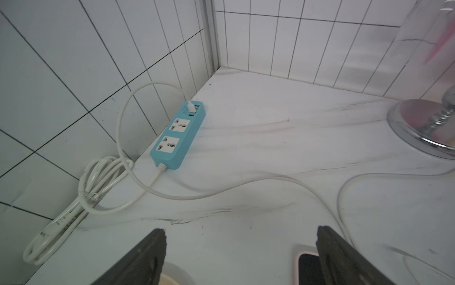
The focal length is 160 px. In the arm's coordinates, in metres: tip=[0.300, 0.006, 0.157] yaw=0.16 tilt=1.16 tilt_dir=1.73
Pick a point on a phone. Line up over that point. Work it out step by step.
Phone: at (308, 275)
Spot straight below the gripper: (233, 261)
Gap right in the image ≈ 0.092 m
Gap up in the image ≈ -0.015 m
Image right, in the arm's axes = (cos(yaw), sin(yaw)) = (cos(0.16), sin(0.16)) = (0.987, 0.159)
Image up, in the arm's axes = (-sin(yaw), cos(yaw)) = (-0.159, 0.987)
Move = gap right * image right + gap up * image up = 0.092 * (0.987, 0.159) + (-0.015) * (-0.159, 0.987) = (0.093, 0.000) m
Goal = tip + move = (0.300, 0.006) + (0.093, 0.000) = (0.393, 0.006) m
Length of the move = sqrt(0.093^2 + 0.000^2) = 0.093 m
Lined up already (within 0.02 m)? 0.093 >= 0.02, so no
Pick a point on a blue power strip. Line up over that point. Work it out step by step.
Blue power strip: at (169, 149)
Spot straight below the gripper: (233, 261)
Gap right in the image ≈ -0.118 m
Gap up in the image ≈ 0.157 m
Image right, in the arm's axes = (cos(yaw), sin(yaw)) = (cos(0.16), sin(0.16)) = (0.987, 0.159)
Image up, in the arm's axes = (-sin(yaw), cos(yaw)) = (-0.159, 0.987)
Move = gap right * image right + gap up * image up = -0.118 * (0.987, 0.159) + 0.157 * (-0.159, 0.987) = (-0.141, 0.136) m
Goal = tip + move = (0.300, 0.006) + (-0.141, 0.136) = (0.159, 0.142) m
Length of the move = sqrt((-0.141)^2 + 0.136^2) = 0.196 m
Lined up already (within 0.02 m)? 0.196 >= 0.02, so no
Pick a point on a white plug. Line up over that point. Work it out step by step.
White plug: at (192, 108)
Spot straight below the gripper: (233, 261)
Gap right in the image ≈ -0.090 m
Gap up in the image ≈ 0.255 m
Image right, in the arm's axes = (cos(yaw), sin(yaw)) = (cos(0.16), sin(0.16)) = (0.987, 0.159)
Image up, in the arm's axes = (-sin(yaw), cos(yaw)) = (-0.159, 0.987)
Move = gap right * image right + gap up * image up = -0.090 * (0.987, 0.159) + 0.255 * (-0.159, 0.987) = (-0.129, 0.237) m
Goal = tip + move = (0.300, 0.006) + (-0.129, 0.237) = (0.171, 0.243) m
Length of the move = sqrt((-0.129)^2 + 0.237^2) = 0.270 m
Lined up already (within 0.02 m)? 0.270 >= 0.02, so no
